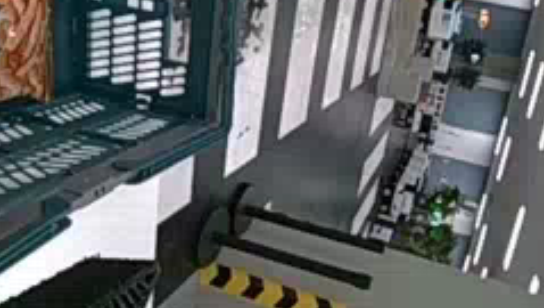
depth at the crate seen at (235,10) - 16.3 in
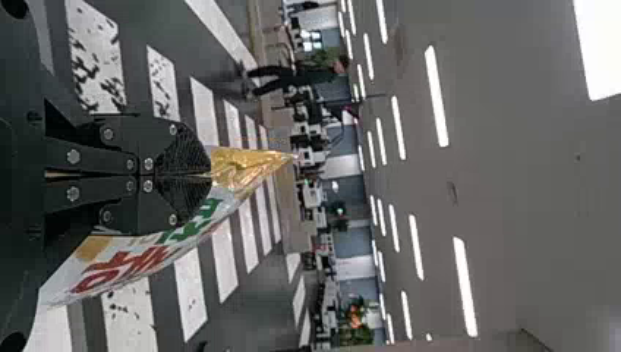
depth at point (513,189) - 102.0 in
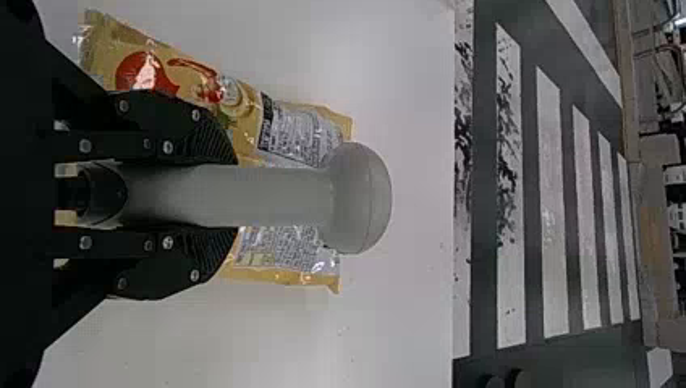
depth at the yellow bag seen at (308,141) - 12.4 in
